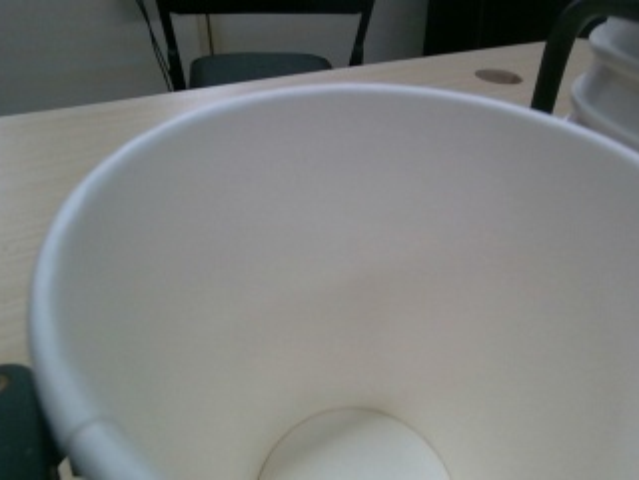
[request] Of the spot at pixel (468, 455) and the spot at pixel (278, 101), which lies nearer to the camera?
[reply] the spot at pixel (278, 101)
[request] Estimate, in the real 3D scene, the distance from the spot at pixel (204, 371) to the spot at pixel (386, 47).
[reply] ~185.2 cm
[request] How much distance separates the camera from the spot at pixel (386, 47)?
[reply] ~173.7 cm
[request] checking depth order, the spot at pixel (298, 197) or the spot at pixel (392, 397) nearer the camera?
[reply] the spot at pixel (298, 197)
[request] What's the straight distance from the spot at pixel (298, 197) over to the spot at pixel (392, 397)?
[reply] ~7.4 cm
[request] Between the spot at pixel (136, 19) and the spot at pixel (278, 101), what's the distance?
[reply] ~145.7 cm
